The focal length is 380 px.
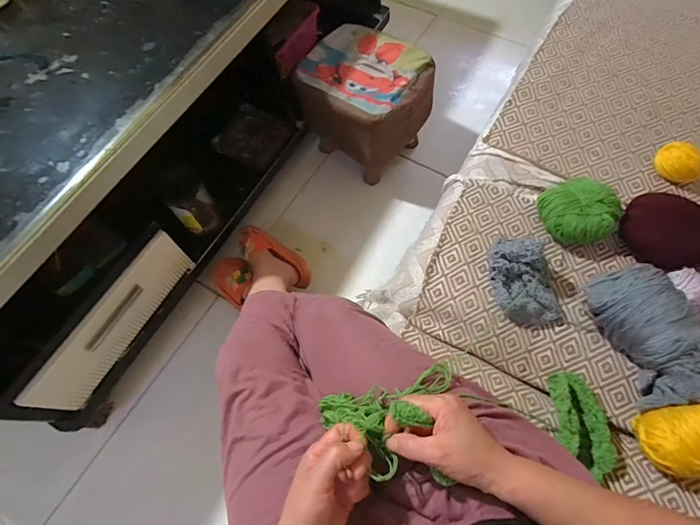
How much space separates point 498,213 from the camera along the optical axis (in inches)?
21.85

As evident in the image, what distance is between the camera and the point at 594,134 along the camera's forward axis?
0.589m

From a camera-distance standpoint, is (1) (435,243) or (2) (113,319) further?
(2) (113,319)

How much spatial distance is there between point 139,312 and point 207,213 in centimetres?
27.0

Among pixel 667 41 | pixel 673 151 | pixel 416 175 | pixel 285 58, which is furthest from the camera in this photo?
pixel 416 175

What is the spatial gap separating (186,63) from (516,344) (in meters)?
0.666

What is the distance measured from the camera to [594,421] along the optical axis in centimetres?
44.7

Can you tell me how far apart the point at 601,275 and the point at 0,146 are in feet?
2.875

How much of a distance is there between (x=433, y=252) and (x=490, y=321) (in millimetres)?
122

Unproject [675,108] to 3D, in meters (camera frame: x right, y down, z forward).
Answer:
(0.519, -0.245, 0.604)

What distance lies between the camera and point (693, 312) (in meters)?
0.423

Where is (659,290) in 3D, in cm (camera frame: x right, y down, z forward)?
(35.0, 3.2, 42.8)

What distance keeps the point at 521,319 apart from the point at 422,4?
123.8 cm

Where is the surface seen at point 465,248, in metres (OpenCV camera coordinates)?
(0.164, -0.021, 0.539)

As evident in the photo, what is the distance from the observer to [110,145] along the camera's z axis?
0.563 m

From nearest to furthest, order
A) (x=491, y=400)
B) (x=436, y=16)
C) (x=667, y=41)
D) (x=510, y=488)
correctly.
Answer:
(x=510, y=488) < (x=491, y=400) < (x=667, y=41) < (x=436, y=16)

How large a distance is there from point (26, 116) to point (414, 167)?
2.690 feet

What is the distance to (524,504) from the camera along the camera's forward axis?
310 mm

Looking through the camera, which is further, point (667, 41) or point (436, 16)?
point (436, 16)

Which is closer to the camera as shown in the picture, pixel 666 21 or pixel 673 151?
pixel 673 151

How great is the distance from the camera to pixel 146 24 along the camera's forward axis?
685 mm

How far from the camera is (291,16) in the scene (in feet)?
2.952

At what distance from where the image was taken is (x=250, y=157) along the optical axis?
96.3cm
